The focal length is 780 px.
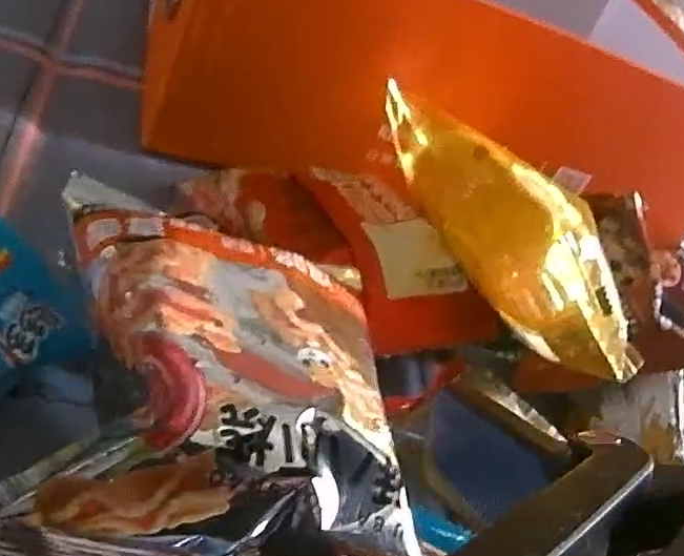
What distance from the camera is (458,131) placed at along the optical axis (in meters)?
0.26

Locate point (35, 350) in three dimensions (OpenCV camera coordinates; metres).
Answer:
(-0.076, 0.019, 0.185)

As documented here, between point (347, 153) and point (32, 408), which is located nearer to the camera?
point (32, 408)

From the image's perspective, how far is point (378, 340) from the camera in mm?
240

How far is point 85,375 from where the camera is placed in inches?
8.35

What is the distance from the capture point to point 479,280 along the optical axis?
0.24 m

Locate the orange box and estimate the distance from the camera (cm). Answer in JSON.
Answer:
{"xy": [378, 41], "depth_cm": 27.2}

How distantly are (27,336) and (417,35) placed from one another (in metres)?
0.17

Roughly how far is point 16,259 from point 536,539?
17.4 cm

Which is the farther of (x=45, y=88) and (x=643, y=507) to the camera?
(x=45, y=88)

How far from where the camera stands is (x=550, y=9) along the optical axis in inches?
17.93

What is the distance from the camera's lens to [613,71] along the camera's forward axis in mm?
298

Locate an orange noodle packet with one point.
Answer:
(231,346)

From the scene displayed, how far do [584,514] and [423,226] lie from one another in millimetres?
188

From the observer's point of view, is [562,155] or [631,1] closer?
[562,155]

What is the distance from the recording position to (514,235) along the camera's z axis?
0.24 metres

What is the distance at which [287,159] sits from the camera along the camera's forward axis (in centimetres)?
30.4

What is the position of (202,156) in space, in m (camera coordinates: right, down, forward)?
(-0.054, -0.047, 0.298)

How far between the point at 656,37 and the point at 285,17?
0.864ft
